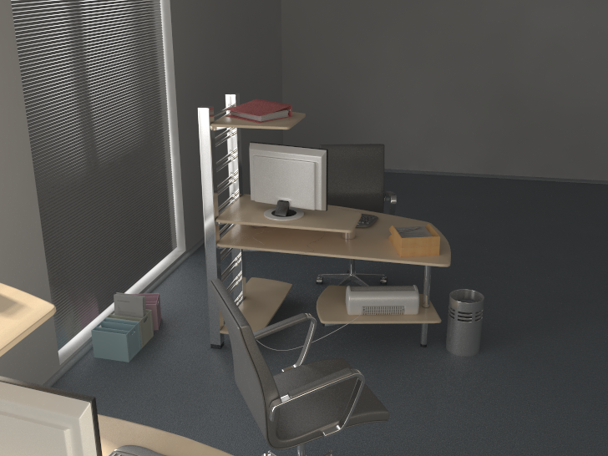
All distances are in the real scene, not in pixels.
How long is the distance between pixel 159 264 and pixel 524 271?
2.92 meters

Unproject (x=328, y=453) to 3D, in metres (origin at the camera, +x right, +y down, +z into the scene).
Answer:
(0.12, 1.10, 3.61)

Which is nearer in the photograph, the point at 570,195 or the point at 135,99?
the point at 135,99

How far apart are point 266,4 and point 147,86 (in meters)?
2.89

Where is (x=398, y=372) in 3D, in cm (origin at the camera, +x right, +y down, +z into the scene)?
(57, 87, 450)

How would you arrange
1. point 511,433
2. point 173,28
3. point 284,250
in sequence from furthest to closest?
point 173,28, point 284,250, point 511,433

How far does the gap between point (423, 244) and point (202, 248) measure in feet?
8.86

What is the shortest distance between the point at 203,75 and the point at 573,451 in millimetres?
4186

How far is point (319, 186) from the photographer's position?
439 cm

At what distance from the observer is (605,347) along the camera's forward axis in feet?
15.8

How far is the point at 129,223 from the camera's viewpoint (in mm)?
5377

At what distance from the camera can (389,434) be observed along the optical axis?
3906 millimetres

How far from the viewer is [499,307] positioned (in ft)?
17.6

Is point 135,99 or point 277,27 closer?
point 135,99

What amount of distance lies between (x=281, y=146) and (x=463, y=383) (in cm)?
176

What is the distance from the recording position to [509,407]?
4153 mm

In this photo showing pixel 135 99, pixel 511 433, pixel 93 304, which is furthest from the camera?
pixel 135 99

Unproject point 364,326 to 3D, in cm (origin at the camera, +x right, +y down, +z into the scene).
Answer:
(41, 67, 508)

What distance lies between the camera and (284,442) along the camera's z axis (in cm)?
303

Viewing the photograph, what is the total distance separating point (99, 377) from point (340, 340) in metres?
1.56

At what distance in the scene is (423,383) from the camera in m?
4.38

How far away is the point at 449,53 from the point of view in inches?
324
